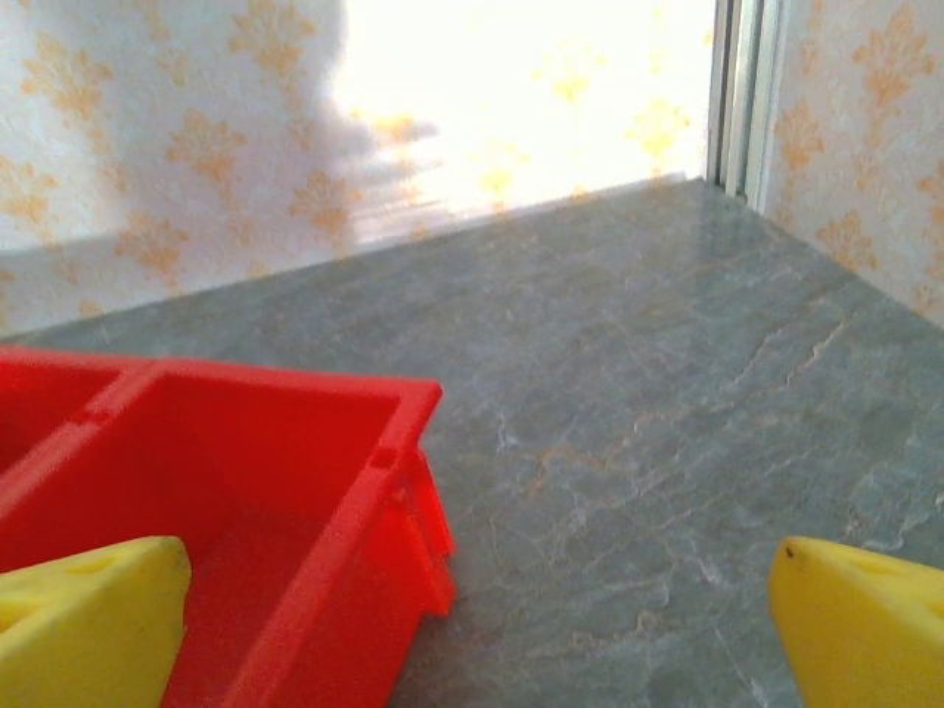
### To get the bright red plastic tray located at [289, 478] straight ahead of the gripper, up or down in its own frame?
down

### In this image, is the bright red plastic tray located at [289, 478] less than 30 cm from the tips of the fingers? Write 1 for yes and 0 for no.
1

